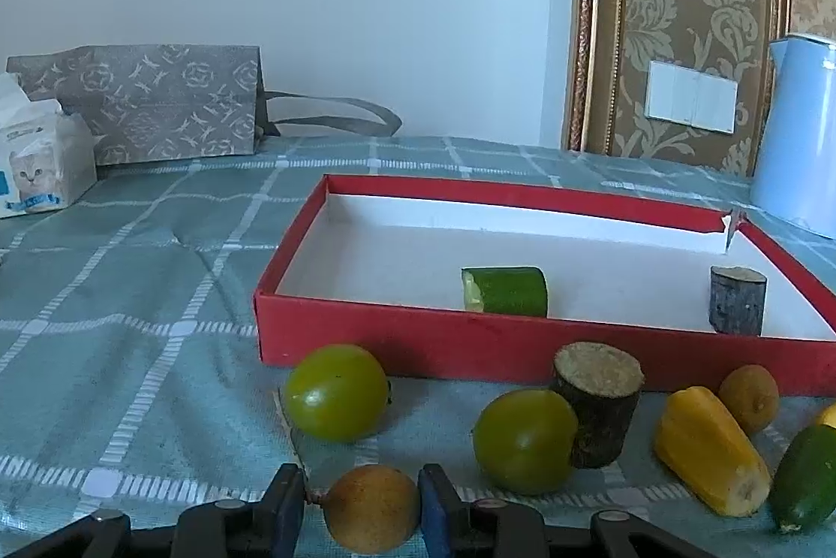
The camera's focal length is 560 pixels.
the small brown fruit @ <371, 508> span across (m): 0.025
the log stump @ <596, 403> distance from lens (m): 0.174
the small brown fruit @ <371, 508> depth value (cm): 13.6
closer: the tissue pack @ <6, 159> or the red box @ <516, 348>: red box
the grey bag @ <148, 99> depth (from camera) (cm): 51.3
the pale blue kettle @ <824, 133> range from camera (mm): 443
